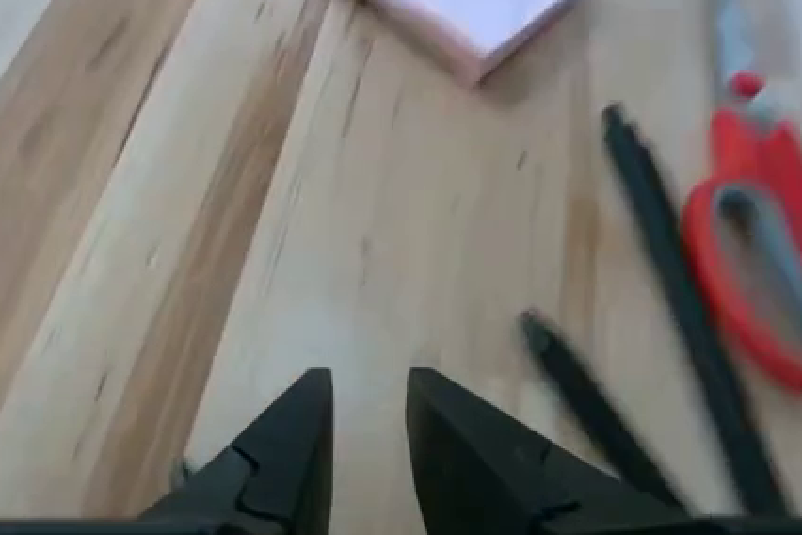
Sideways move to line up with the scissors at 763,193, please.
12.6 cm right.
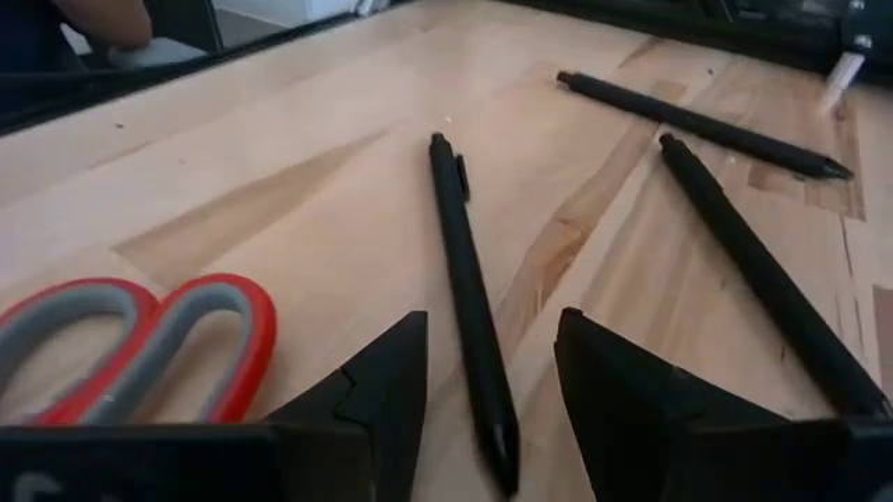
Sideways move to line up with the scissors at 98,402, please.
8.5 cm left.
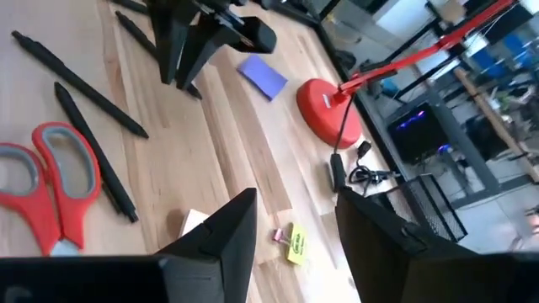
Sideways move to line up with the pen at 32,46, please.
23.3 cm left.
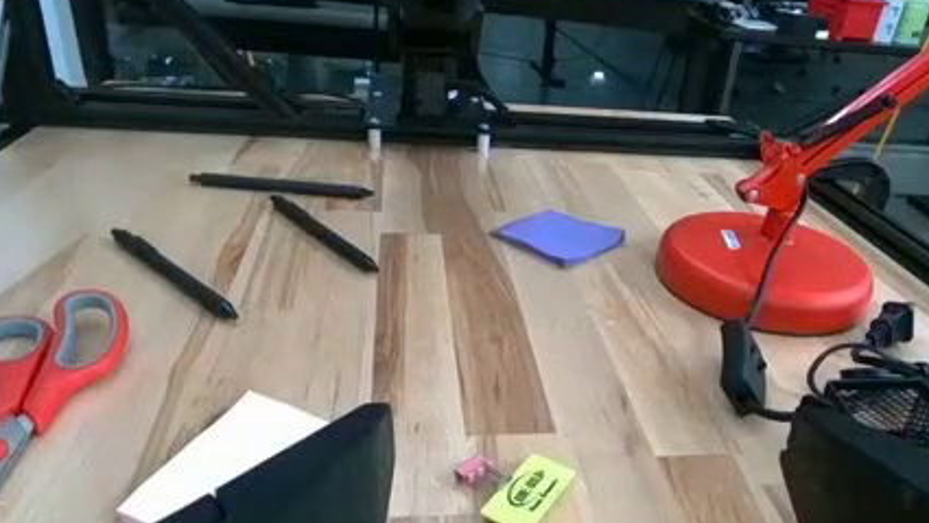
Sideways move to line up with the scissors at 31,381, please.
23.9 cm left.
